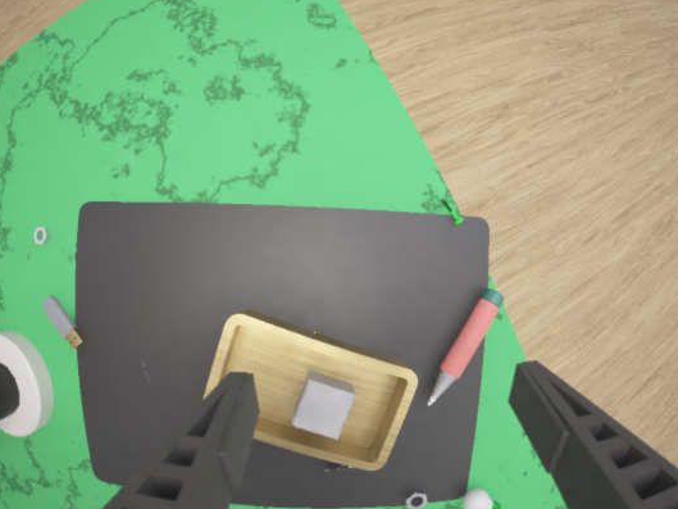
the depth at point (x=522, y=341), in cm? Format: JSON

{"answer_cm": 103.8}

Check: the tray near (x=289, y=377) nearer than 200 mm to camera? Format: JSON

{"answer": false}

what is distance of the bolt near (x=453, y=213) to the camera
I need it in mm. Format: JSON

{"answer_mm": 265}

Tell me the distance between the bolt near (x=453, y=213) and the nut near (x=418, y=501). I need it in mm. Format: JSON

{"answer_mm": 228}

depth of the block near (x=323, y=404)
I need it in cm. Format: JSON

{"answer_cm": 23.2}

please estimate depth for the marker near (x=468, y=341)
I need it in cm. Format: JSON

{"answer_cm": 25.2}

